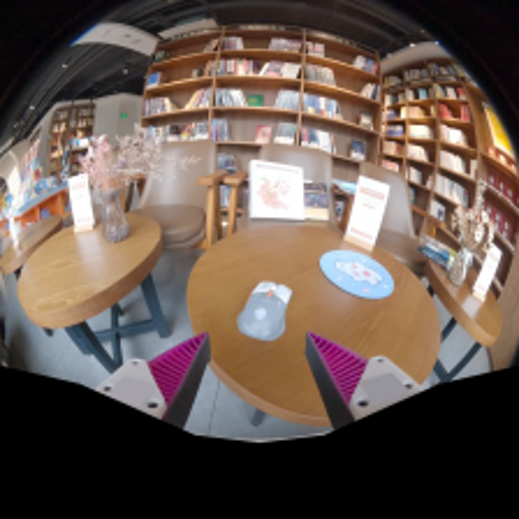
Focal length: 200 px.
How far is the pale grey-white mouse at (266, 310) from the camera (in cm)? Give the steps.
Real size ≈ 5.7 cm
Opposite edges: (244, 306), (283, 314)
Size in pixels = √((283 − 244)² + (314 − 306)²) = 40 px
Depth = focal length × real size / size in pixels = 200 × 5.7 / 40 = 28.5 cm
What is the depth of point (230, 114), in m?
1.76
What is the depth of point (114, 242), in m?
0.47
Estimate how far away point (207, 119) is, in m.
1.77
